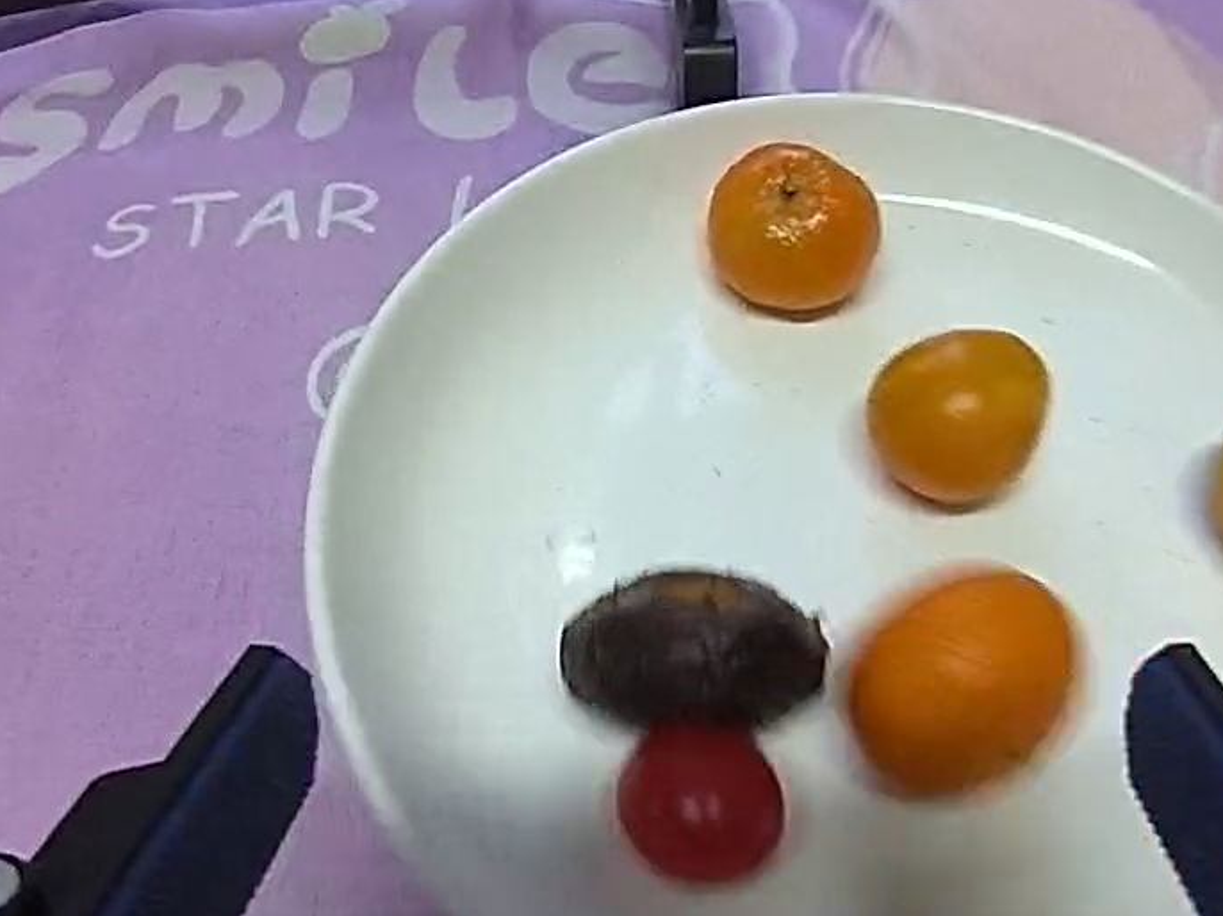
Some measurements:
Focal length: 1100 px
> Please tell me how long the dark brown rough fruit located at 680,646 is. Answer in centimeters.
It's 4.6 cm long.
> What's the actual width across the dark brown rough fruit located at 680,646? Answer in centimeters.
I'd estimate 2.6 cm.
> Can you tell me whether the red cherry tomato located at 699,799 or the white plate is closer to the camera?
The red cherry tomato is nearer the lens.
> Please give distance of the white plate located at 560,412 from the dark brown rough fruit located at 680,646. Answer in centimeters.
~8.3 cm
